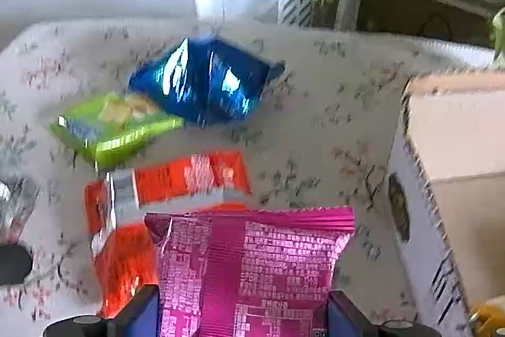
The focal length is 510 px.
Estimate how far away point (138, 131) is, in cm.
33.0
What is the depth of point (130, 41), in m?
0.441
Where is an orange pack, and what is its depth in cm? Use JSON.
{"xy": [201, 182], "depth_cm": 27.8}
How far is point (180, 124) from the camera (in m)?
0.344
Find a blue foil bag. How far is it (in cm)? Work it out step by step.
Location: (205, 80)
Edge pixels: (154, 60), (258, 101)
Apparent size = sqrt((258 - 154)^2 + (101 - 60)^2) = 112 px
Actual size ≈ 7.3 cm
Depth = focal length * actual size / apparent size = 510 * 7.3 / 112 = 33.2 cm
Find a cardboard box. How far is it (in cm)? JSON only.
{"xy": [503, 161], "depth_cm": 28.8}
